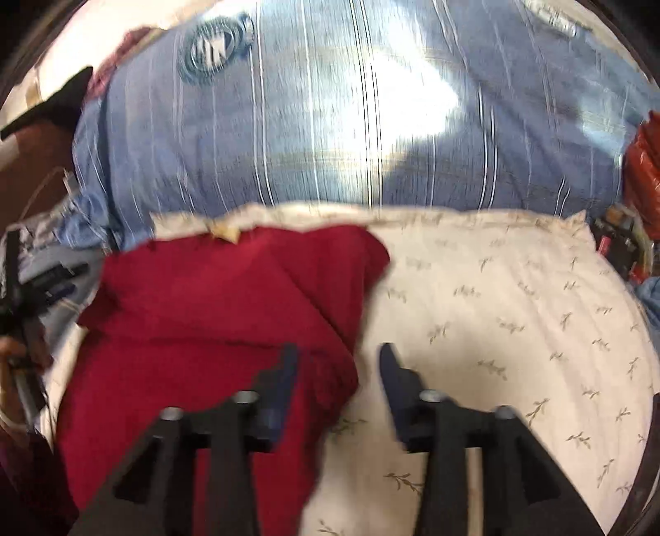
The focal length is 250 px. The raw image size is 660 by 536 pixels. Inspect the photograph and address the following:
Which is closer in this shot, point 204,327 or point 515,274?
point 204,327

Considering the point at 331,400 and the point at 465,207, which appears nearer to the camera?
the point at 331,400

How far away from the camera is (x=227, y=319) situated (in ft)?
0.56

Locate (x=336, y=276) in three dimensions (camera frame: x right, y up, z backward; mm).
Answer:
(1, 3, -195)

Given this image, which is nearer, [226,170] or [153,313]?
[153,313]

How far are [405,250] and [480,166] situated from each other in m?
0.16

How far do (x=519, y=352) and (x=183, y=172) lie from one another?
0.49 m

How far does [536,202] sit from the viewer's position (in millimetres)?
261

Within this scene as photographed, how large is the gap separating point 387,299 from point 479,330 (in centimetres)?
8.2

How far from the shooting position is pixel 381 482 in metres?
0.11

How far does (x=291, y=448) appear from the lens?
118 mm

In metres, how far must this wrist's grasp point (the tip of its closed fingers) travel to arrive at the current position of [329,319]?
0.05

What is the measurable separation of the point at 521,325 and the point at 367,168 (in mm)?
252

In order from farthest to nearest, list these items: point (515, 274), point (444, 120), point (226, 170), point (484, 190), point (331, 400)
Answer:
point (226, 170) > point (484, 190) > point (444, 120) > point (515, 274) > point (331, 400)

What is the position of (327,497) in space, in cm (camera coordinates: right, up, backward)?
(-0.4, -13.1, -11.0)

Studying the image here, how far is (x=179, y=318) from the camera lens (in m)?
0.17

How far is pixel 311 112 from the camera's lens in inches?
10.88

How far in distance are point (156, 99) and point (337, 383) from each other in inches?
20.34

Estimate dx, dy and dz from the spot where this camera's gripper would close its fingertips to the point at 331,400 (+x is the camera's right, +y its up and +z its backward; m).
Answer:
(-0.003, -0.034, -0.006)

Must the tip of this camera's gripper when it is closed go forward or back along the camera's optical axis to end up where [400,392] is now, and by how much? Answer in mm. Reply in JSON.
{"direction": "back", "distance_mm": 54}

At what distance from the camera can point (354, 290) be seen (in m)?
0.19

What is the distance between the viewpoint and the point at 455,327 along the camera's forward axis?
0.588 feet

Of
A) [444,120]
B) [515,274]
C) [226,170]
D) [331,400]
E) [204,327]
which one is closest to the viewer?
[331,400]

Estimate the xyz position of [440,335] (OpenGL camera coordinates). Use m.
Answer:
(0.080, -0.042, -0.177)

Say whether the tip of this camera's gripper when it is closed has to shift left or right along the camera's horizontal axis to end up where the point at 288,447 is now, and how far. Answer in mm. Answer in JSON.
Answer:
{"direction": "left", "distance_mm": 27}

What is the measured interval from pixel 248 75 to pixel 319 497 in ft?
1.52

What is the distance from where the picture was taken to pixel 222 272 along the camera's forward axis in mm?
202
